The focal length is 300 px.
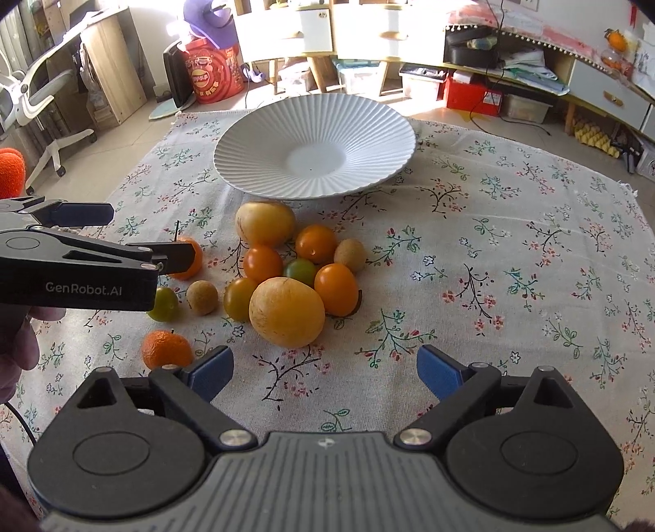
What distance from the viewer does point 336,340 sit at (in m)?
0.209

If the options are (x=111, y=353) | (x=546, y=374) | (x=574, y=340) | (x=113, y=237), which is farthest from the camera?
(x=113, y=237)

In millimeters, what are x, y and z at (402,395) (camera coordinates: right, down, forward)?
(49, 74, 178)

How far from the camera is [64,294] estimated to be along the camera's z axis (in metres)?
0.084

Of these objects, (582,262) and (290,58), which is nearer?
(582,262)

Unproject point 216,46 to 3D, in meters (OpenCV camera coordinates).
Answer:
(-0.458, -0.981, 0.951)

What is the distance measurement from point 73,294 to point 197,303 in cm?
13.3

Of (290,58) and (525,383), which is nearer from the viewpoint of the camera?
(525,383)

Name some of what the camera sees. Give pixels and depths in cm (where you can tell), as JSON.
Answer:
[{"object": "office chair", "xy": [37, 107]}, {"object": "green tomato", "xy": [300, 271]}, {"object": "stemmed tangerine", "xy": [195, 263]}, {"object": "white ribbed plate", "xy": [254, 139], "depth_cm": 31.9}]

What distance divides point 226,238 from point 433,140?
0.265 metres

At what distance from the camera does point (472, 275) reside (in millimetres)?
224

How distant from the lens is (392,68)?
0.969 meters

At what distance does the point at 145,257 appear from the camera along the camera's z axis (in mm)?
125

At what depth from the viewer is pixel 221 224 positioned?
0.278m

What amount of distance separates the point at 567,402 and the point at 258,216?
22.6 centimetres

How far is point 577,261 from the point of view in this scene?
0.223 metres

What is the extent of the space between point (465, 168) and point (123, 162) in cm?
133.0

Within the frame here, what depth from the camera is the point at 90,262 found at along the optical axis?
0.291 ft
